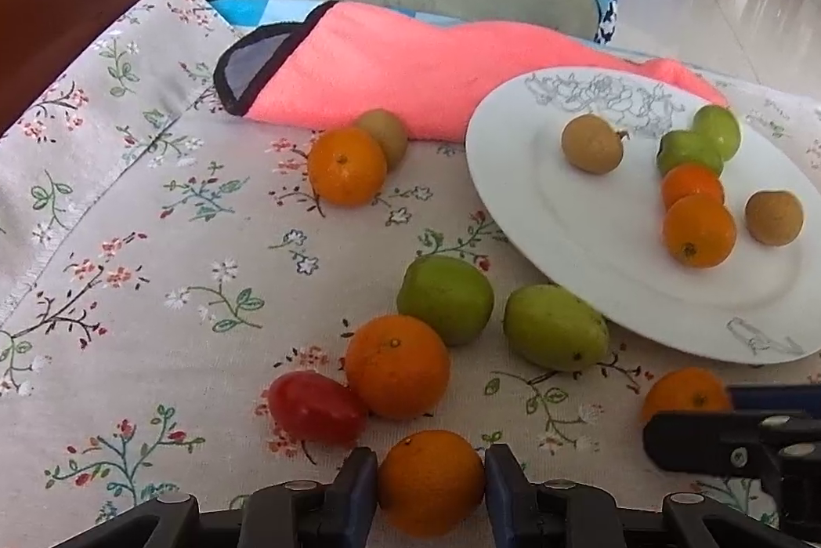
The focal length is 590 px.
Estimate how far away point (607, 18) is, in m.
0.492
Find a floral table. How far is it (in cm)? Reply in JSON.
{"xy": [43, 279], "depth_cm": 21.1}
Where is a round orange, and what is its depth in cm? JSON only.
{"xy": [431, 481], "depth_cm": 13.7}
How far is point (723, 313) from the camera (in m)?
0.217
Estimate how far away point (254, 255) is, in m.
0.223
